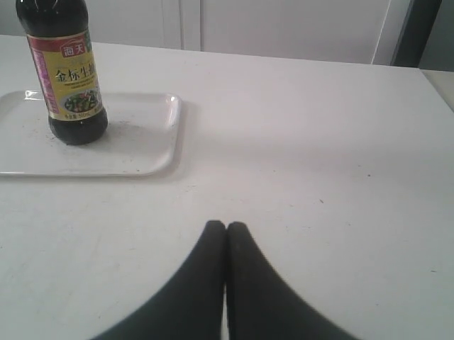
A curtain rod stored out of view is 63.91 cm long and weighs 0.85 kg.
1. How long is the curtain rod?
The curtain rod is 63.91 cm long.
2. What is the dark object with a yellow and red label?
A bottle of dark liquid
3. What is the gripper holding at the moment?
The gripper isn't holding anything.
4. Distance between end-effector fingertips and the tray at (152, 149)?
Distance is 0.326 meters.
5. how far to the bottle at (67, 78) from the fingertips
That's about 0.330 meters.
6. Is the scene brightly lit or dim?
Brightly lit
